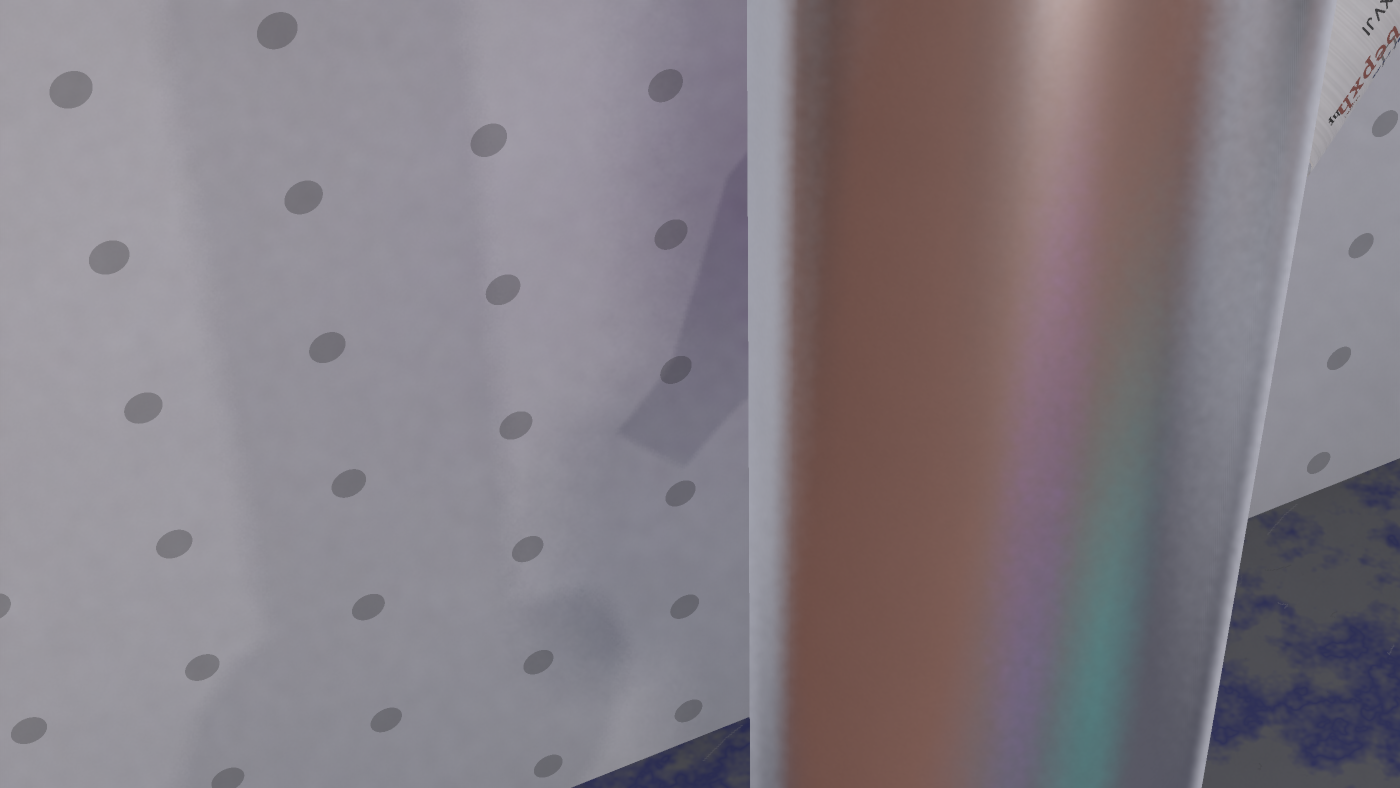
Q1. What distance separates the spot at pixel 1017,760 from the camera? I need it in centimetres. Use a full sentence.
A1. From where the picture was taken, the spot at pixel 1017,760 is about 34.4cm away.

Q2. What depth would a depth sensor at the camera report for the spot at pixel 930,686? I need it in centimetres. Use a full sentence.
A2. The range from the camera to the spot at pixel 930,686 is 33.7cm.

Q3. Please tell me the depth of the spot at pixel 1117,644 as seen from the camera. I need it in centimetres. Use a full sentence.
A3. Seen from the camera, the spot at pixel 1117,644 lies at a depth of 33.2cm.

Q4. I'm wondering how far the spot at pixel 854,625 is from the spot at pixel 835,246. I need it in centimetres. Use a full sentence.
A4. The distance from the spot at pixel 835,246 to the spot at pixel 854,625 is 6.0cm.

